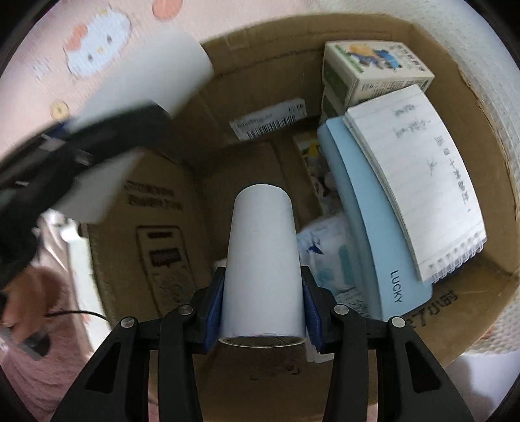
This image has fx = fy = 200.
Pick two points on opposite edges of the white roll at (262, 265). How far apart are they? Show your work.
True size ≈ 3.9 cm
Opposite edges: (227, 263), (300, 269)
Size in the image = √((300 − 227)² + (269 − 263)²) = 73 px
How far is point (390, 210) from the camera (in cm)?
10.2
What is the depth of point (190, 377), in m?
0.044
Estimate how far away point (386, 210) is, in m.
0.102
